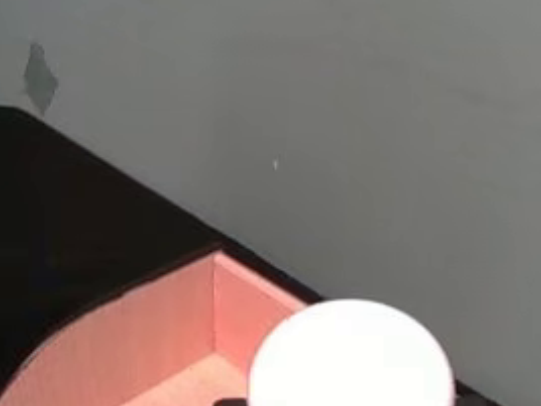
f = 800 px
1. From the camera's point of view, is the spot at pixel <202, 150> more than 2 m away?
No.
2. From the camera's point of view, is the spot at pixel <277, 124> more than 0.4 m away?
Yes.
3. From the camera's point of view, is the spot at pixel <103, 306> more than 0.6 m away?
No.
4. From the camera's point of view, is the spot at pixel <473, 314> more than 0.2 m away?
Yes.
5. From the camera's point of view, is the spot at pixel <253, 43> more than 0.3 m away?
Yes.
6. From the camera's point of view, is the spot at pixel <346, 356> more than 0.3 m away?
No.
